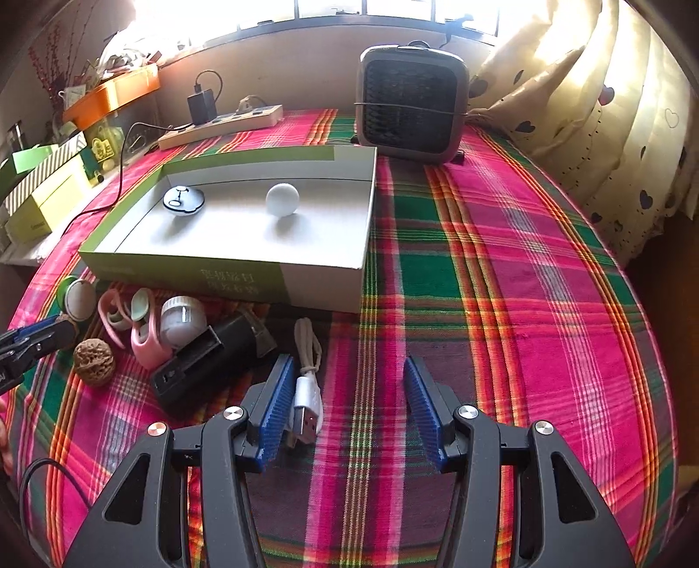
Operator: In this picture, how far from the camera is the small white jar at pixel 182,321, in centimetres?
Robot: 11.5 cm
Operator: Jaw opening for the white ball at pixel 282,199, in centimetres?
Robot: 2.6 cm
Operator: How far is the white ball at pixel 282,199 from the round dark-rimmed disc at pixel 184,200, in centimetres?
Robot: 10.1 cm
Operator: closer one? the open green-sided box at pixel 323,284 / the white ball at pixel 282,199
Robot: the open green-sided box
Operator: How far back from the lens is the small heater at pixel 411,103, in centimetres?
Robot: 21.3 cm
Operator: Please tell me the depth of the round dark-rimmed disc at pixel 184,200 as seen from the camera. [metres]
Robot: 0.200 m
